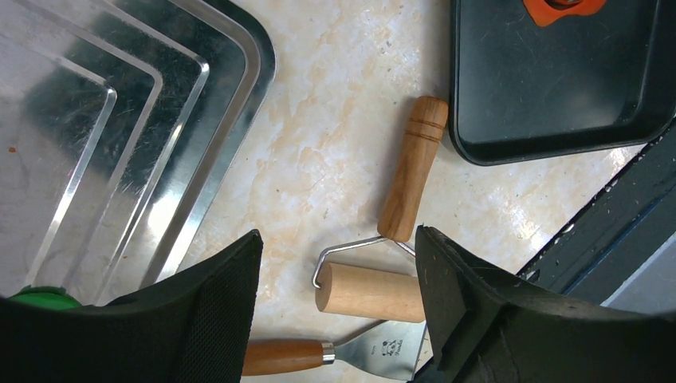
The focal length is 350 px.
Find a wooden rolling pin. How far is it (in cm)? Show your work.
Position in the image: (372, 292)
Edge pixels: (368, 317), (374, 269)
Size in pixels = sqrt((374 - 368)**2 + (317 - 269)**2) = 48 px
Real size ~ 4.0 cm
Distance = focal length * real size / size in pixels = 350 * 4.0 / 48 = 29.2 cm
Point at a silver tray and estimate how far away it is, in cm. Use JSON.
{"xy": [159, 119], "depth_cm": 24.0}
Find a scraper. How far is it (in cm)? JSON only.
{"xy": [376, 351], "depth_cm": 33.7}
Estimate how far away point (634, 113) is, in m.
0.34
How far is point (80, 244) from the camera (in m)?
0.25
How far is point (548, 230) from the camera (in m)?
0.36
